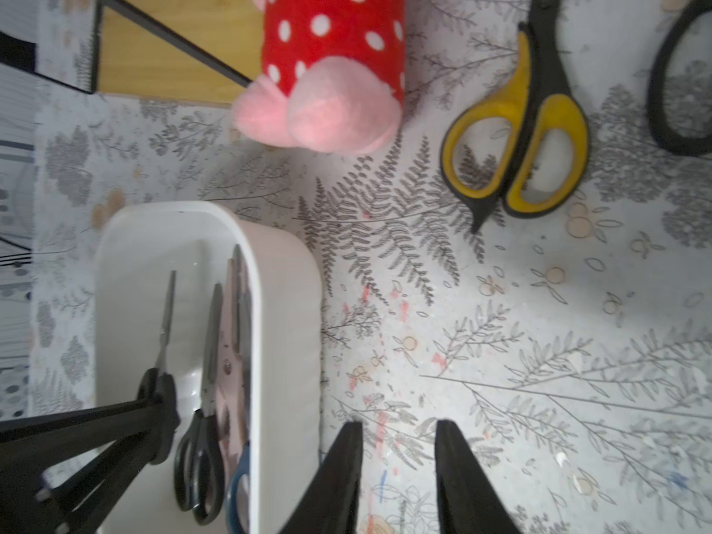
Question: What is the distance between the camera and the black-handled scissors at 199,462, in meters?
Answer: 0.234 meters

Question: how far is the black-handled scissors at 199,462 off the gripper centerline, left or right, in meters?
Answer: left by 0.157 meters

Question: To center the gripper's aim on the black-handled scissors at 199,462, which vertical direction in the camera picture?
Answer: down

